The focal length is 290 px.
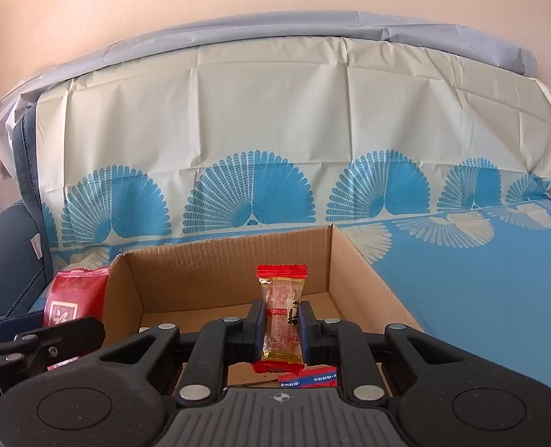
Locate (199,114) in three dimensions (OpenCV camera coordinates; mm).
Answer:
(-152, -218, 547)

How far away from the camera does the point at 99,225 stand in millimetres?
531

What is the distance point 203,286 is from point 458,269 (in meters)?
0.427

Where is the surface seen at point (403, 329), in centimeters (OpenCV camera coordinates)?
(4.3, 3.5, 8.7)

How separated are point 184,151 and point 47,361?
20.33 inches

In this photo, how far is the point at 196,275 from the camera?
361mm

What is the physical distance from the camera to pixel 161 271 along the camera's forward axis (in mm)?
351

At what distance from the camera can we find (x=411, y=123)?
0.609 metres

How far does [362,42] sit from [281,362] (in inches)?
27.19

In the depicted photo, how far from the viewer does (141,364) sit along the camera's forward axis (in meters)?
0.063

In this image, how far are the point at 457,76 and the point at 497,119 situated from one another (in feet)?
0.603

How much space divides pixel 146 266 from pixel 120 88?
1.354ft

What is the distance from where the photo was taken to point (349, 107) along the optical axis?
587mm

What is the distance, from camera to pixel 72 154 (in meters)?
0.508

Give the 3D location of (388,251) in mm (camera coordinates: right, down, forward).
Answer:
(212, 52, 525)

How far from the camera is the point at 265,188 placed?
594 millimetres

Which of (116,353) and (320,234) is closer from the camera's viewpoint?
(116,353)

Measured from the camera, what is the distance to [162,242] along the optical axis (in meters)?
0.569

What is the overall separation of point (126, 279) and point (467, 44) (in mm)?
1020

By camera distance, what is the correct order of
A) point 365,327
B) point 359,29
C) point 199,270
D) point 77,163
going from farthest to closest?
1. point 359,29
2. point 77,163
3. point 199,270
4. point 365,327

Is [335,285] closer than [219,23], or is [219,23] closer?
[335,285]

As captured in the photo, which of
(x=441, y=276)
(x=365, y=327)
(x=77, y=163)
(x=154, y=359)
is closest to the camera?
(x=154, y=359)

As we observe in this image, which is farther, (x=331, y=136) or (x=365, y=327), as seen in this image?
(x=331, y=136)
